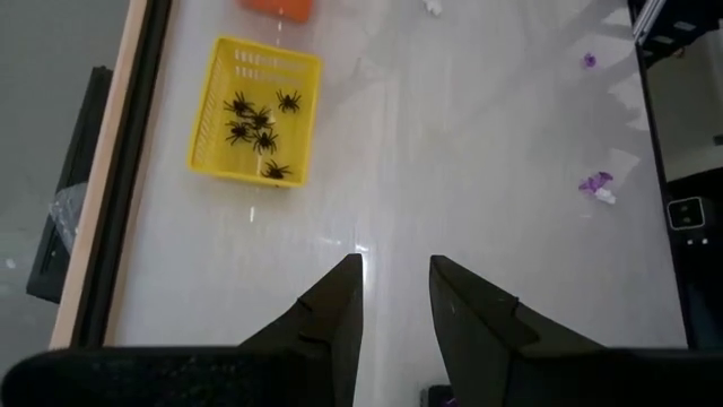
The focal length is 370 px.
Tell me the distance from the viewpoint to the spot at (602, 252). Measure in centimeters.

50.9 cm

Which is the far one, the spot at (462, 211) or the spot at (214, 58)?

the spot at (462, 211)

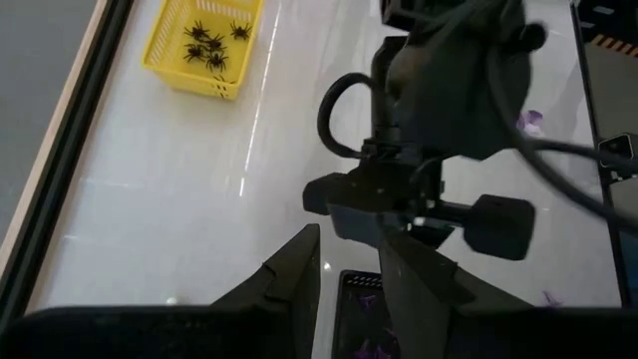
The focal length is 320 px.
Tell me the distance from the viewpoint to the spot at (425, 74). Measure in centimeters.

15.4 cm

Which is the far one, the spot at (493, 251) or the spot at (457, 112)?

the spot at (493, 251)

